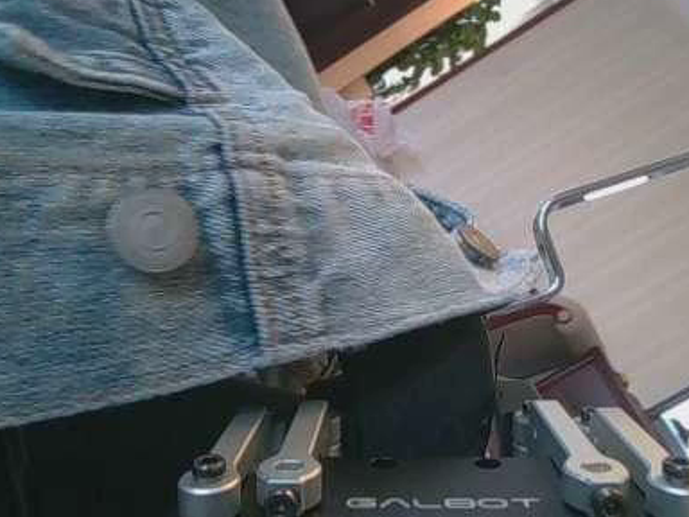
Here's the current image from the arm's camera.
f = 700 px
does the camera sit more than 8 ft from pixel (363, 40)
Answer yes or no.
yes
How far away from the viewer does pixel (661, 248) sit? Answer in a sentence.
I'd say 11 ft.
Tell me the distance from the viewpoint to pixel (657, 214). Tell me briefly.
11 ft, roughly.
What distance separates pixel (682, 74) from the camera? Tell me briefly.
Close to 12 ft.
At what distance from the camera does pixel (562, 20) appear? Answer in a sentence.
Pixel (562, 20) sits about 13 ft away.
